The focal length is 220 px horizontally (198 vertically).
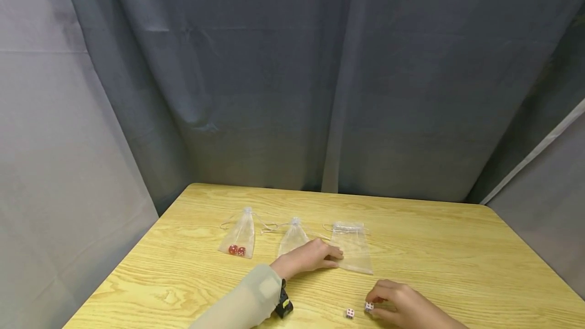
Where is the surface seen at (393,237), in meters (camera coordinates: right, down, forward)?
(0.285, 0.214, 0.585)

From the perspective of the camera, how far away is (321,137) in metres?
0.661

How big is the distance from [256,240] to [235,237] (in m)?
0.059

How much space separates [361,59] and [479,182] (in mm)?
606

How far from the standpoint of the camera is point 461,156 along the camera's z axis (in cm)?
63.6

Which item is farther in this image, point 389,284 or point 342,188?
point 342,188

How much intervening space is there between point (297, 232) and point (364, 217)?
21.6cm

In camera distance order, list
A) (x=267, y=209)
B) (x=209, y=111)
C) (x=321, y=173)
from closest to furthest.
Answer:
(x=209, y=111) < (x=267, y=209) < (x=321, y=173)

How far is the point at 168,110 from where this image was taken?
24.17 inches

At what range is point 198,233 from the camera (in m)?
0.614

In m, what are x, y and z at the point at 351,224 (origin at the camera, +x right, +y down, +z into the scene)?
(0.179, 0.182, 0.599)

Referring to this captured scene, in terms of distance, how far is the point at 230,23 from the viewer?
467 mm

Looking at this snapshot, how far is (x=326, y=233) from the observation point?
594 mm

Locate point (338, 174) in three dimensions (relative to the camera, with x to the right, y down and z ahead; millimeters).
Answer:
(170, 38, 714)

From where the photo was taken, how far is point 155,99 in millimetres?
583

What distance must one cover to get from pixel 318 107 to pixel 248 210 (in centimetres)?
35.3

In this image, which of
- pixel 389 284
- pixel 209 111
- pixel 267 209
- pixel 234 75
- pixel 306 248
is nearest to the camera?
pixel 389 284

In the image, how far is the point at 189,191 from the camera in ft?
2.561

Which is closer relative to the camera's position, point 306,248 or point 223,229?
point 306,248

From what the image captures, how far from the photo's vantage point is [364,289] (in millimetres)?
464

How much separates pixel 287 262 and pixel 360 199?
39.2 cm

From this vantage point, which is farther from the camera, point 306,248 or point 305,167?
point 305,167

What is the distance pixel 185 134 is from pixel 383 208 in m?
0.647
